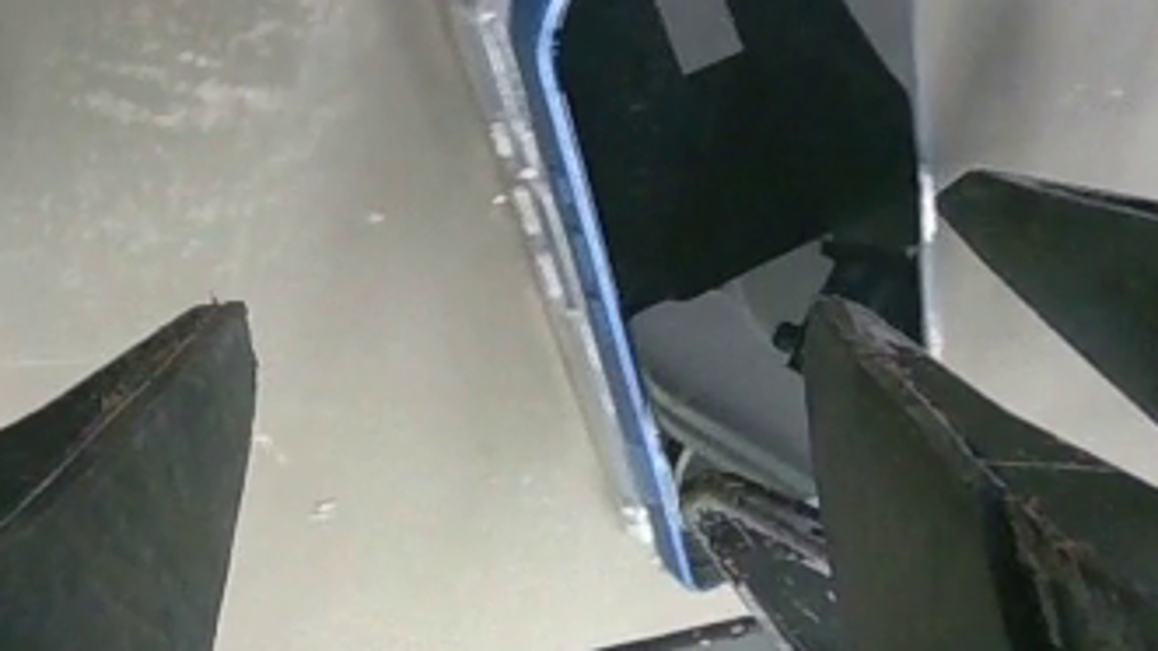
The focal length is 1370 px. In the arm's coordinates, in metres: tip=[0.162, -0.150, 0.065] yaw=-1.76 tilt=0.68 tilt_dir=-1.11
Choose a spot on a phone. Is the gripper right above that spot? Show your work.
Phone: pixel (760, 75)
Spot straight below the gripper: (316, 151)
Error right in the image ≈ 0.066 m
Error up in the image ≈ 0.002 m
Image right, in the arm's axes = (cos(yaw), sin(yaw)) = (cos(-1.76), sin(-1.76)) = (-0.188, -0.982)
Image up, in the arm's axes = (-sin(yaw), cos(yaw)) = (0.982, -0.188)
Move = error right · image right + error up · image up = 0.066 · (-0.188, -0.982) + 0.002 · (0.982, -0.188) = (-0.010, -0.065) m
New position = tip + move = (0.162, -0.150) + (-0.010, -0.065) = (0.152, -0.215) m
Distance to move = √((-0.010)² + (-0.065)²) = 0.066 m
Lined up (within 0.02 m)? 0.066 ≥ 0.02, so no
